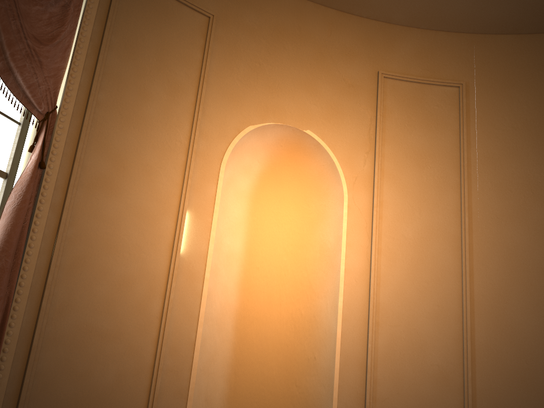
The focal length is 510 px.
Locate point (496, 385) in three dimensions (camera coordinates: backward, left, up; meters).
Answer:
(-3.31, -1.49, -1.21)

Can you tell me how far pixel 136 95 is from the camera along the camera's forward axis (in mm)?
3157

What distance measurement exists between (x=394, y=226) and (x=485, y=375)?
3.84 ft

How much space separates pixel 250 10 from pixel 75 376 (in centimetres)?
273

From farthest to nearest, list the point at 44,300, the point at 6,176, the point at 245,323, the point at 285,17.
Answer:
the point at 285,17, the point at 245,323, the point at 6,176, the point at 44,300

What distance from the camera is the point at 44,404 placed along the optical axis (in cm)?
248

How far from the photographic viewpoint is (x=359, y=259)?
11.6 feet

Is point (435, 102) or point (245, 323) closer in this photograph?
point (245, 323)

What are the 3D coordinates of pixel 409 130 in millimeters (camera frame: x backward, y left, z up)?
(-3937, -1061, 568)

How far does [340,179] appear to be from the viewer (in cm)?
372

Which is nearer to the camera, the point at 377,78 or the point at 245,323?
the point at 245,323

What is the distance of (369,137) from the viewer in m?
3.87

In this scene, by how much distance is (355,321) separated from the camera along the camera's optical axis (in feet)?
11.2

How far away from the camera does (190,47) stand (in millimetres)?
3477

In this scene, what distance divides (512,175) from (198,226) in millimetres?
2362

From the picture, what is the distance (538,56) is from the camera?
4.09m

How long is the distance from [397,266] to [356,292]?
0.36 meters

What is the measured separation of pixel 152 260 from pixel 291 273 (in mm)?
1178

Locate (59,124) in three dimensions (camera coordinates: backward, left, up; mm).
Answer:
(-2787, 1130, 421)

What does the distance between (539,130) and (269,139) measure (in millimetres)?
2066

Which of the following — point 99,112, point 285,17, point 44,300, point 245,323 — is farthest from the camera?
point 285,17

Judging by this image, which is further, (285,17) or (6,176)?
(285,17)

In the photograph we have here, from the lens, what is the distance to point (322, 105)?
385cm
